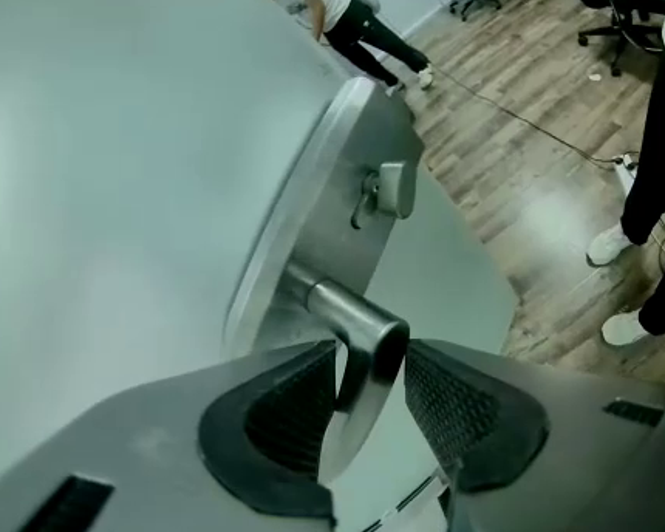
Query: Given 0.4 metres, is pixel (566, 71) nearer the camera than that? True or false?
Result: False.
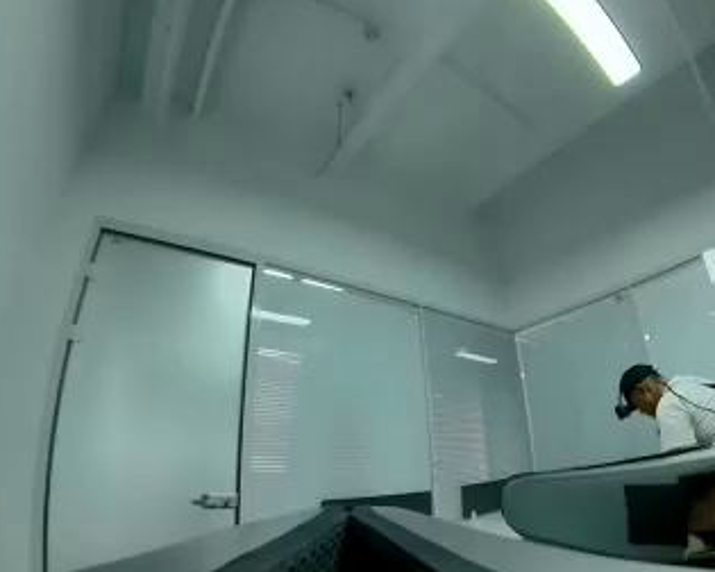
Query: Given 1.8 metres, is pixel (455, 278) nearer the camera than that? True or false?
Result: False.
